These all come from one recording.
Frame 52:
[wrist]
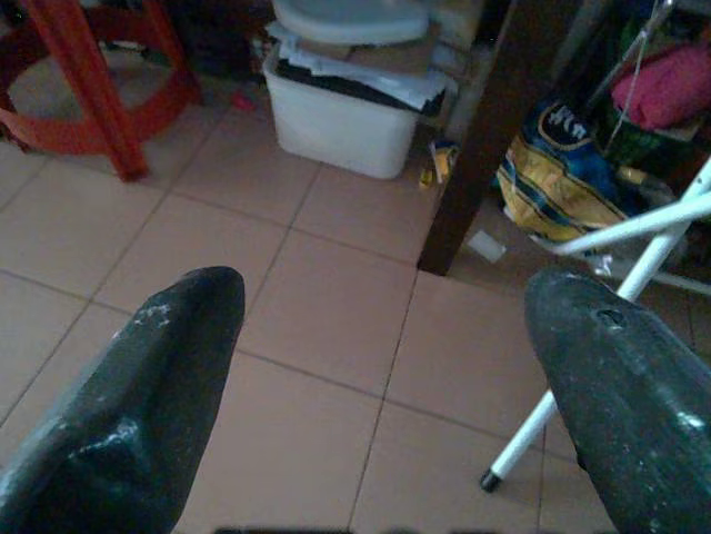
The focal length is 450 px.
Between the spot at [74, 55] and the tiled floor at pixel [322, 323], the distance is 62 centimeters.
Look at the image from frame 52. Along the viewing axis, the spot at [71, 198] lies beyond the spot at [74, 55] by 18 centimeters.
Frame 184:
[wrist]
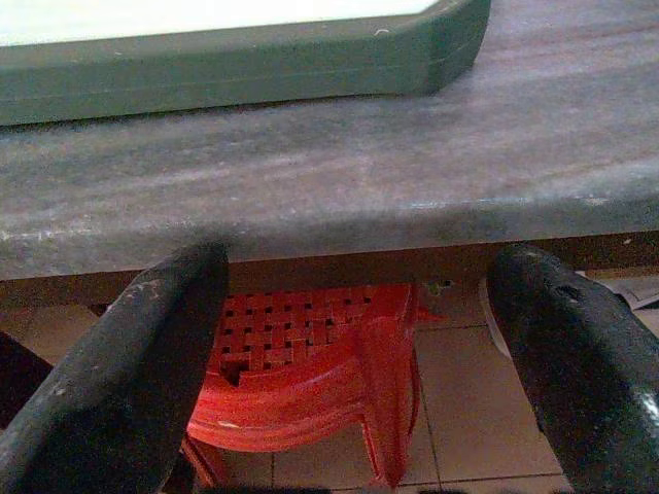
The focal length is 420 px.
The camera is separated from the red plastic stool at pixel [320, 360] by 33 centimeters.
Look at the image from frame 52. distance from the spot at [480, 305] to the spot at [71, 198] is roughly 87 centimeters
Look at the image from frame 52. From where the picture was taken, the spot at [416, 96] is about 80 centimeters away.
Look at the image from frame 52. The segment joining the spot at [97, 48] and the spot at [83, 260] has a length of 39 centimeters.
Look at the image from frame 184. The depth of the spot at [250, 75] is 11 centimeters.
